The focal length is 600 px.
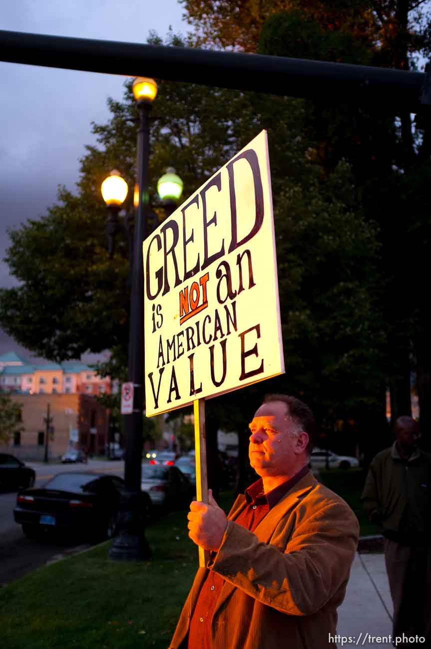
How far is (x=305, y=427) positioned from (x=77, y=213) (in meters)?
16.1

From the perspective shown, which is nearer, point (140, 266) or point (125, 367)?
point (140, 266)

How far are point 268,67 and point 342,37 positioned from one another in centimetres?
1713

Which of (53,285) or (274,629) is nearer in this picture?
(274,629)

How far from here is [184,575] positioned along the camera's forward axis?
8.39m

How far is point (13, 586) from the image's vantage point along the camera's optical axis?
26.2 ft

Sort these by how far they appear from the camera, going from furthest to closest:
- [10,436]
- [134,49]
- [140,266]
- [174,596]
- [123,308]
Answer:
[10,436]
[123,308]
[140,266]
[174,596]
[134,49]

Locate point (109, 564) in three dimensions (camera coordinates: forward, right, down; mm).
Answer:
(9062, -1595, 3606)

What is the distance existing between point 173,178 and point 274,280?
347 inches

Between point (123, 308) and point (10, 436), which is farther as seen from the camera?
point (10, 436)

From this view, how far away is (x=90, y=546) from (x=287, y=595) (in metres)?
11.7

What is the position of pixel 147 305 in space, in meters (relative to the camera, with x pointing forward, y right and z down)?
(3.38, -0.38, -0.11)

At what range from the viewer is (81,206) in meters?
18.3

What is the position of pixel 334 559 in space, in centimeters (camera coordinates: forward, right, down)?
(208, 41, 81)

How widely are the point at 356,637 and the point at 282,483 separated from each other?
13.3 ft

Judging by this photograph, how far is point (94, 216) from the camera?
17.7m

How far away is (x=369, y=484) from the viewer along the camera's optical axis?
557 cm

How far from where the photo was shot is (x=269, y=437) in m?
2.51

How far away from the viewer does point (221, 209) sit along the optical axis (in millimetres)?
2742

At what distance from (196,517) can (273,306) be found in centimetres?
81

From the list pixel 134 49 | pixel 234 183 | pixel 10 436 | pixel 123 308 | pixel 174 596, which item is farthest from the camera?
pixel 10 436

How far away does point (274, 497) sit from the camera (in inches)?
96.7

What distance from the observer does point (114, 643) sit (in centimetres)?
551
